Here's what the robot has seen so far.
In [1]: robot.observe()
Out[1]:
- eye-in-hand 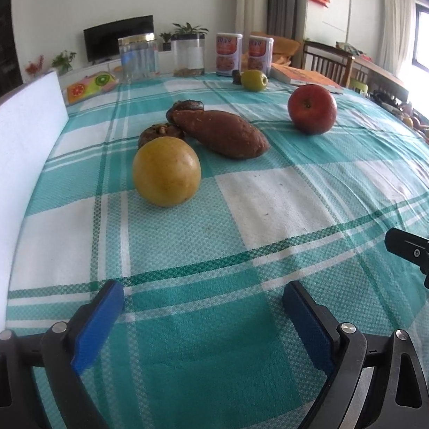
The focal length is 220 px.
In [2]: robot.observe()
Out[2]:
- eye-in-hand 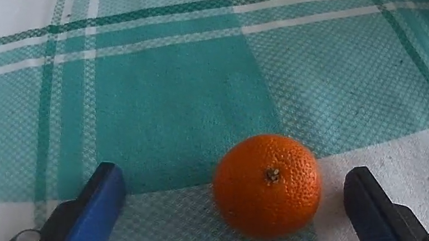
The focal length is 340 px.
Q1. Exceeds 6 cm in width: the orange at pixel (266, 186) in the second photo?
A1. No.

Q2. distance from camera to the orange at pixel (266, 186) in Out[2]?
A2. Somewhere near 9 cm.

